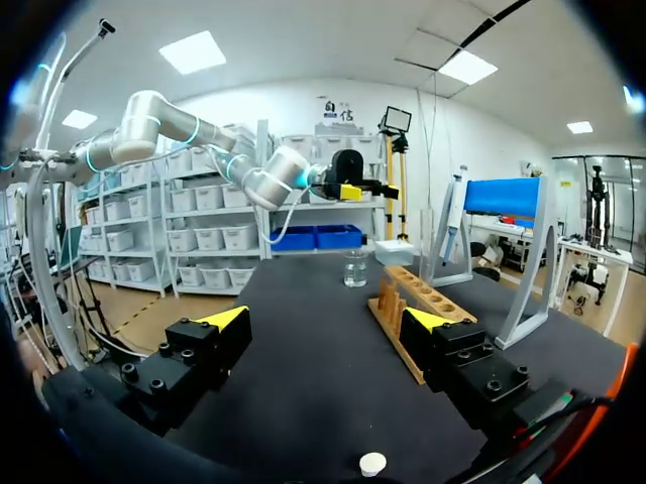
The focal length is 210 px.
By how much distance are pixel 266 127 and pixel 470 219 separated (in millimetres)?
2375

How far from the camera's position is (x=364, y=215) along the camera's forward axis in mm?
2521

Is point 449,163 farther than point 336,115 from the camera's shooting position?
Yes

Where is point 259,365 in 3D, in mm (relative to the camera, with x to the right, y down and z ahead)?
(-96, 186, 252)

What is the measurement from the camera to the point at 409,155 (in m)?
2.465

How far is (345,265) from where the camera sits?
0.546 m

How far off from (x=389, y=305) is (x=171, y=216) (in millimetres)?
2340

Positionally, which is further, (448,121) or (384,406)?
(448,121)

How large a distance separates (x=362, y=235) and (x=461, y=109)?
2.685 metres

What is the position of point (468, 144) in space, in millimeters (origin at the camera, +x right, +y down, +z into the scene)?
(2174, -1397, 2524)

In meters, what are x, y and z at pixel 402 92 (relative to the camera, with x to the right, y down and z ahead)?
(1.034, -1.980, 2.322)

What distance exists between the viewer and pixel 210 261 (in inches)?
85.85

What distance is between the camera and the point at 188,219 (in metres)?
2.331

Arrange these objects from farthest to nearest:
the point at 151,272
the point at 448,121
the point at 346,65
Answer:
the point at 448,121
the point at 151,272
the point at 346,65

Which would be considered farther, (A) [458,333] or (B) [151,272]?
(B) [151,272]

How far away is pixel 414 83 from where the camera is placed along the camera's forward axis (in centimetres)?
216.6

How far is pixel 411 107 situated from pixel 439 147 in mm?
684

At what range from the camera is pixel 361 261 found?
1.752 feet

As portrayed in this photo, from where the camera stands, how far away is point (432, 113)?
7.879 feet

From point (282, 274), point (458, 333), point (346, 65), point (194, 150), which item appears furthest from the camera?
point (346, 65)

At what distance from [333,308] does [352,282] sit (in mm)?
123

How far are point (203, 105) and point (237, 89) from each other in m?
0.523

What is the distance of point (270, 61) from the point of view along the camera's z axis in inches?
68.05
